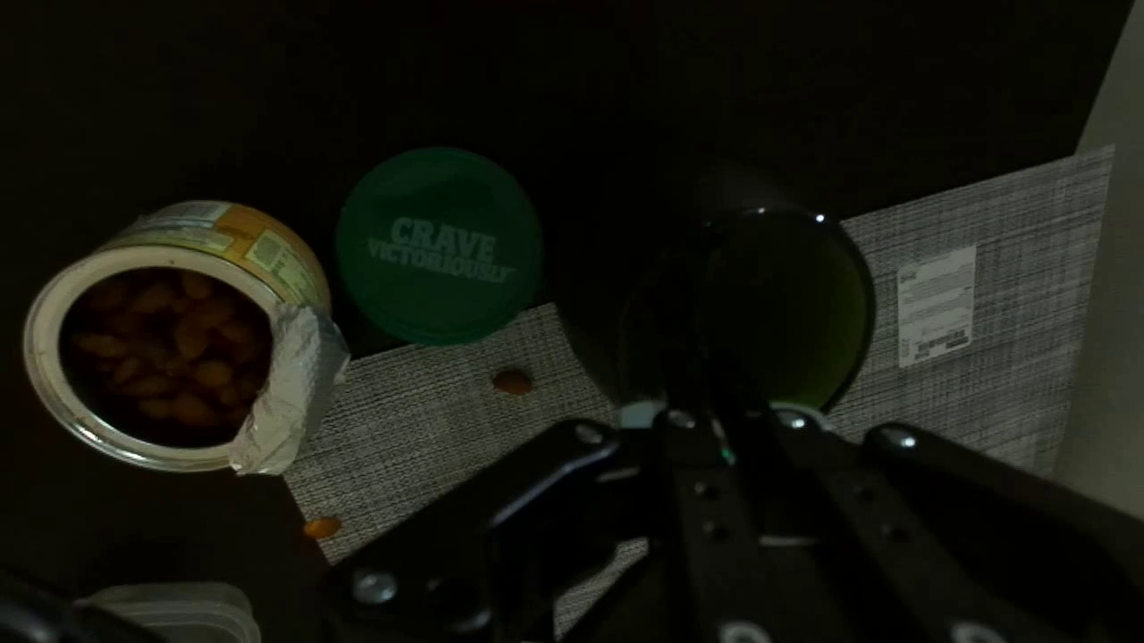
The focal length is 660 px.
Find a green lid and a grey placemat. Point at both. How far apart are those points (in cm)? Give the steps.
Green lid: pixel (438, 246), depth ~ 27.6 cm
Grey placemat: pixel (1001, 268), depth ~ 34.9 cm
Gap in the image plane ~ 28.4 cm
Depth gap = 34.9 - 27.6 = 7.3 cm
Distance = sqrt(gap in the image plane**2 + depth gap**2) = sqrt(28.4**2 + 7.3**2) = 29.3 cm
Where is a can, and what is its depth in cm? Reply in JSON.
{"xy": [164, 357], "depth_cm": 24.0}
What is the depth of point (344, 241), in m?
0.269
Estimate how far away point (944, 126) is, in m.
0.309
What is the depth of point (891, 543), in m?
0.087
